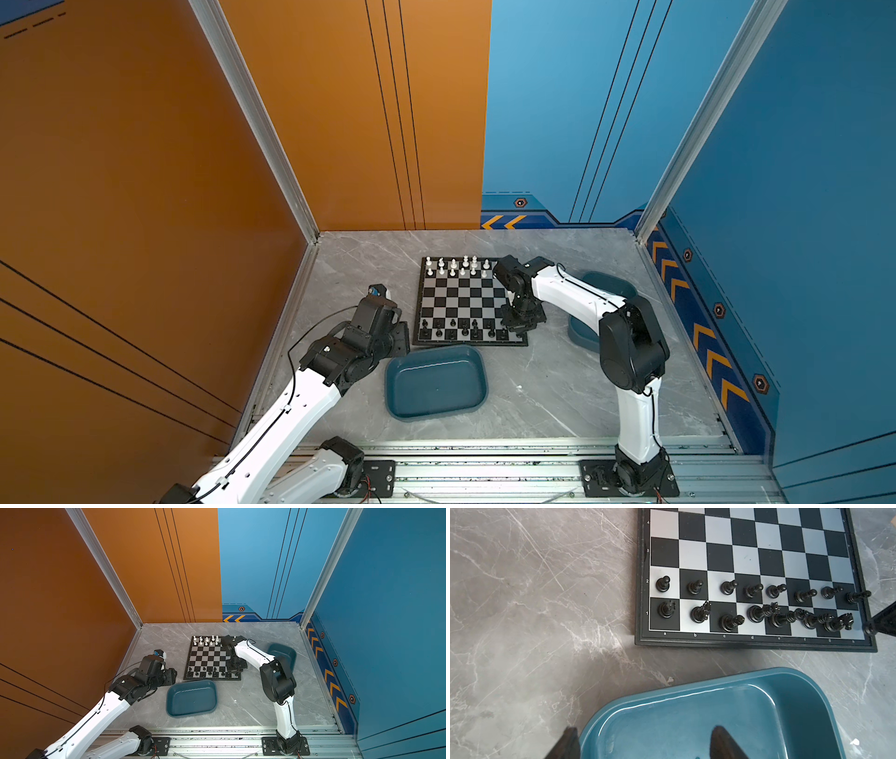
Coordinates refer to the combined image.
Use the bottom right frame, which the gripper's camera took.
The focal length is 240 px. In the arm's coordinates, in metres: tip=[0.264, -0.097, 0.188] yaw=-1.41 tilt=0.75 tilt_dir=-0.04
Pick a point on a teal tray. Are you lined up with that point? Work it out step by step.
Teal tray: at (682, 691)
Where the gripper would land, going straight down: (620, 707)
Gap right in the image: about 0.054 m
Gap up in the image: about 0.010 m
Image right, in the arm's axes = (cos(yaw), sin(yaw)) = (cos(-1.41), sin(-1.41)) = (0.160, -0.987)
Image up, in the arm's axes = (-sin(yaw), cos(yaw)) = (0.987, 0.160)
Move = gap right * image right + gap up * image up = 0.054 * (0.160, -0.987) + 0.010 * (0.987, 0.160) = (0.019, -0.052) m
New position = tip + move = (0.264, -0.097) + (0.019, -0.052) = (0.283, -0.149) m
Distance to move = sqrt(0.019^2 + (-0.052)^2) = 0.055 m
Lined up (within 0.02 m)? 0.055 >= 0.02, so no
